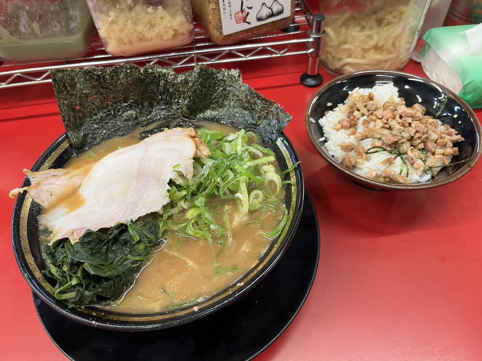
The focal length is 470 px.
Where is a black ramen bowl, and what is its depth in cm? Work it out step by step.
Location: (144, 321)
Edges: (17, 260), (291, 239)
Size in the image = sqrt((291 - 17)^2 + (260 - 239)^2) = 275 px
True size ≈ 19.0 cm
Distance from the camera = focal length * true size / size in the image = 470 * 19.0 / 275 = 32.5 cm
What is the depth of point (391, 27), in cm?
48.1
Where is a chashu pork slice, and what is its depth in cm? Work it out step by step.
Location: (118, 184)
Edges: (38, 220), (205, 145)
Size in the image = sqrt((205 - 38)^2 + (220 - 145)^2) = 183 px
True size ≈ 13.8 cm
Distance from the camera = focal length * true size / size in the image = 470 * 13.8 / 183 = 35.4 cm
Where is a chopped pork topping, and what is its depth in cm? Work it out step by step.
Location: (396, 137)
Edges: (338, 122), (458, 153)
Size in the image = sqrt((458 - 338)^2 + (153 - 122)^2) = 124 px
True size ≈ 11.0 cm
Distance from the camera = focal length * true size / size in the image = 470 * 11.0 / 124 = 41.7 cm
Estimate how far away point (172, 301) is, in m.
0.321
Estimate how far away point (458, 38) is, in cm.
50.4
